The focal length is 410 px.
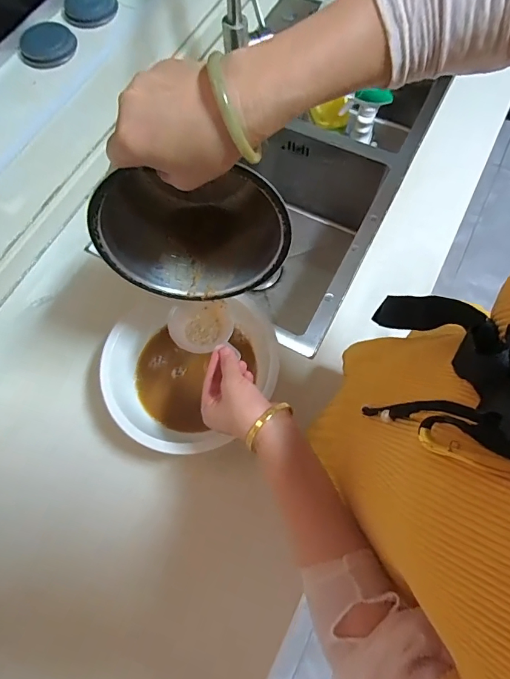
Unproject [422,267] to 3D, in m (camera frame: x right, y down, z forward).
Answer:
(0.265, -0.114, 0.651)

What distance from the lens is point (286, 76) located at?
244mm

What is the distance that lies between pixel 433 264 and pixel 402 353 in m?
0.323

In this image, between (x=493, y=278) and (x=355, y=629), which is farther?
(x=493, y=278)

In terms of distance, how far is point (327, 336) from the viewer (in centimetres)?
61.2

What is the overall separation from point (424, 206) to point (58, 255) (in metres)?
0.609

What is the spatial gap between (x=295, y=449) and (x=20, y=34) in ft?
2.402

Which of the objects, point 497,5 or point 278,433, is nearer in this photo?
point 497,5

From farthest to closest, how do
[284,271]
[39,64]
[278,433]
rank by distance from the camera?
[284,271]
[39,64]
[278,433]

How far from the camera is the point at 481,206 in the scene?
154.0 centimetres

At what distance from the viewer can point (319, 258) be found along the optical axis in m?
0.889

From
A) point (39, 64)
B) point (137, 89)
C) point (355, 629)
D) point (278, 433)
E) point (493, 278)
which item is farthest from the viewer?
point (493, 278)

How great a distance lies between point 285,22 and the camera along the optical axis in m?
0.878

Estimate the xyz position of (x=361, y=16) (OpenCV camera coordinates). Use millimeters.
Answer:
(60, -182, 232)

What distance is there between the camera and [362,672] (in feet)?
0.889

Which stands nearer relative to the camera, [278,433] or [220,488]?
[278,433]

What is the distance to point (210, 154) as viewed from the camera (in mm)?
261

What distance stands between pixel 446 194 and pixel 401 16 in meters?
0.494

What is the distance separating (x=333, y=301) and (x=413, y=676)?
469 millimetres

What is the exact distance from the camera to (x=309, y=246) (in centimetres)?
88.8

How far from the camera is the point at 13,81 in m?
0.623

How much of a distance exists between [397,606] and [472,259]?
4.828 feet

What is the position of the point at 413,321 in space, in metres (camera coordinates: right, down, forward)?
(0.136, -0.016, 0.353)
